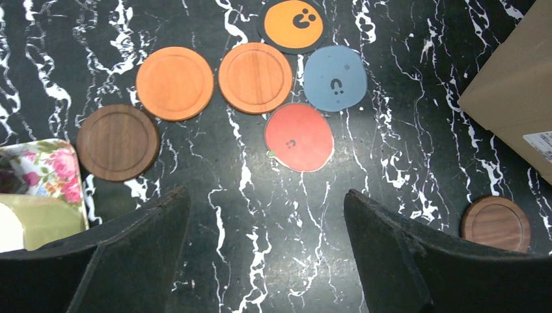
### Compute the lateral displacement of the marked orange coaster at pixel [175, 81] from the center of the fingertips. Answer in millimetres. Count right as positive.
-111

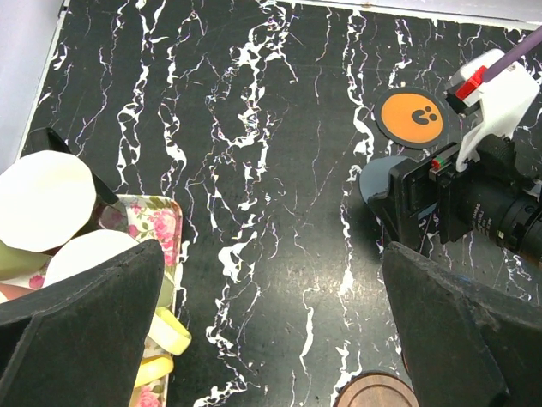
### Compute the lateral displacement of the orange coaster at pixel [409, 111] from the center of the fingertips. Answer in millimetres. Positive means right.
162

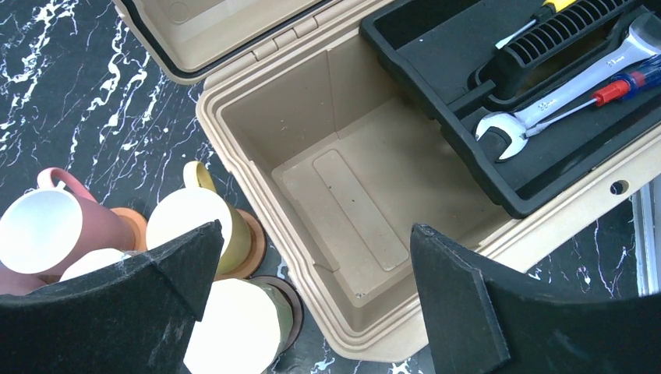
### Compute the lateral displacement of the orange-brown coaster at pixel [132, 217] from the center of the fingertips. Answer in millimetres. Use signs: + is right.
-238

